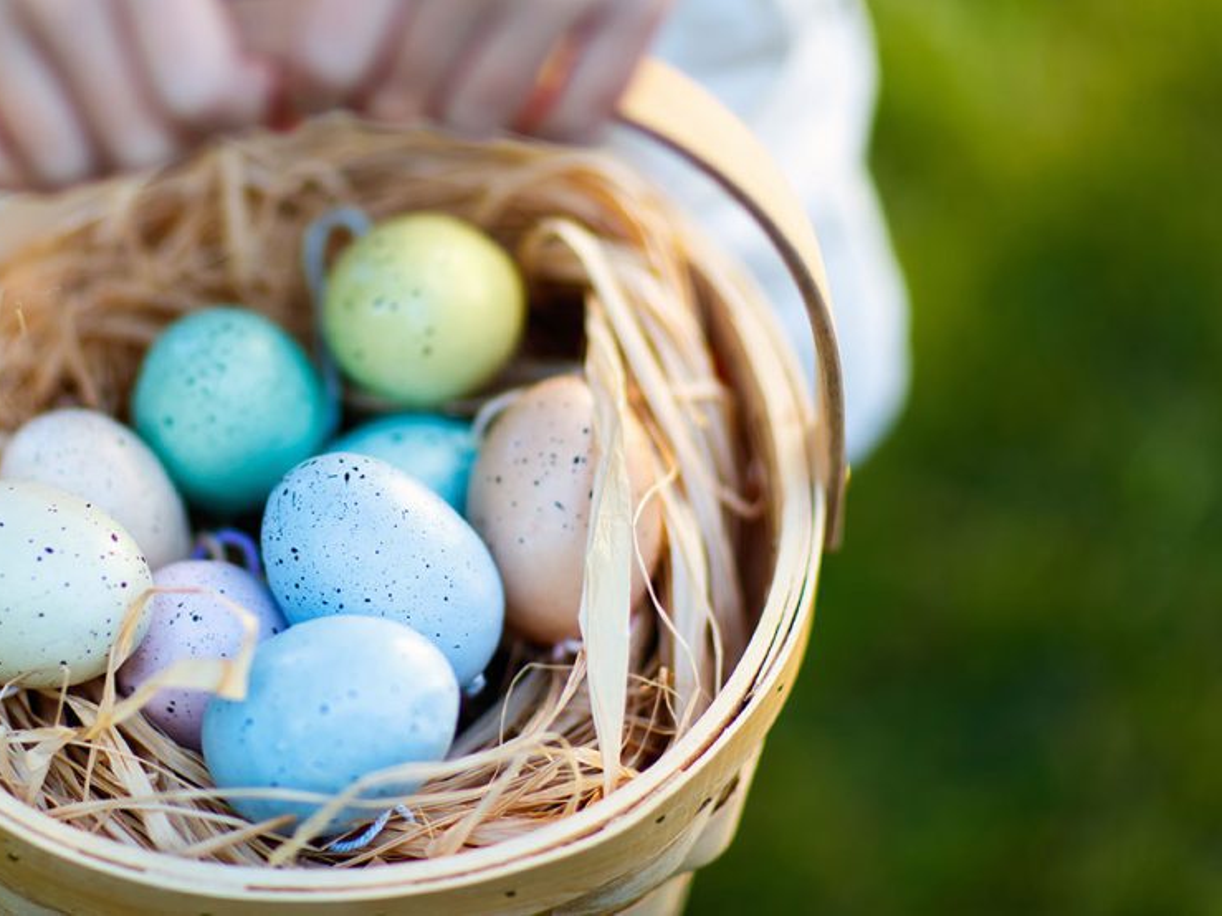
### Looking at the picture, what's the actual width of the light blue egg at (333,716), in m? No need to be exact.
It's about 0.04 m across.

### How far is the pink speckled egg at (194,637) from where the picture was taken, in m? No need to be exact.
About 0.53 m.

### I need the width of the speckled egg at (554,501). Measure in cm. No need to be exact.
I'd put it at 4 cm.

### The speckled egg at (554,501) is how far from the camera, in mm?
545 mm or so.

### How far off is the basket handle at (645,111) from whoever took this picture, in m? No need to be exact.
Roughly 0.48 m.

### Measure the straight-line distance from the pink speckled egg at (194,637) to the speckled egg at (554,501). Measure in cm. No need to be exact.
I get 8 cm.

